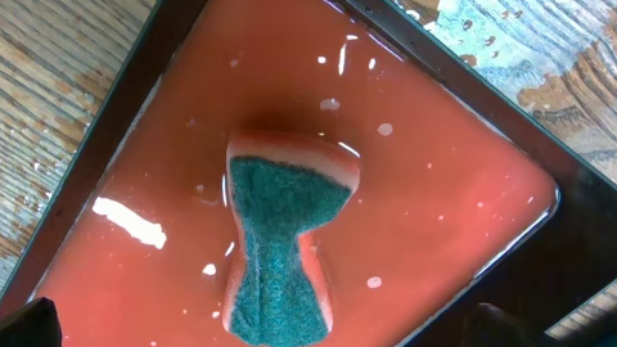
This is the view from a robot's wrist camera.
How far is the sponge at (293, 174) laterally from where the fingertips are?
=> My estimate is 1.2 centimetres to the right.
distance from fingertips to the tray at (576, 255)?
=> Roughly 14.6 centimetres.
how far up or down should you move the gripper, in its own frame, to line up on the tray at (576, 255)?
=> It's 3.0 centimetres down.
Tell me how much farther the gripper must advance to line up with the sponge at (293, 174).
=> About 6.7 centimetres along the axis.
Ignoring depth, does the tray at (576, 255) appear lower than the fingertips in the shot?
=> No.
